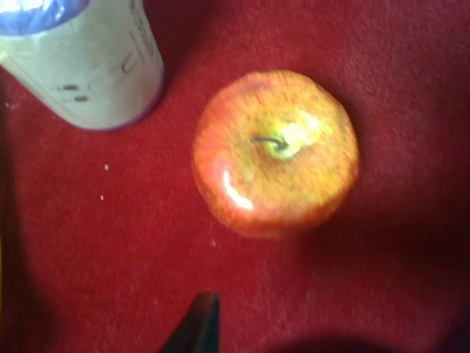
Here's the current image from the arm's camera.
Prompt: Work out how far the apple is from the camera's viewpoint.
Response: 173 millimetres

Prompt: How wide does the hand have to open to take the apple?
Response: 67 millimetres

